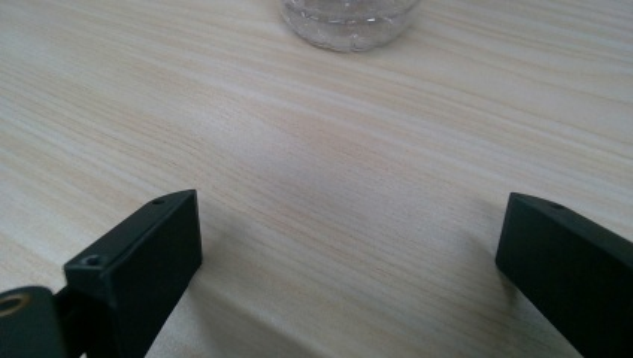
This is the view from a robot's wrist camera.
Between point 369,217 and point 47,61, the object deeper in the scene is point 47,61.
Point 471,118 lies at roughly 123 millimeters from the camera.
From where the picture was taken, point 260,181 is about 110 millimeters away.
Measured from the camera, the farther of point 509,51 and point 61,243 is point 509,51.
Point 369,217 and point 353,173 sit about 16 millimeters from each other.
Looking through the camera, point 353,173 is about 112 millimeters away.
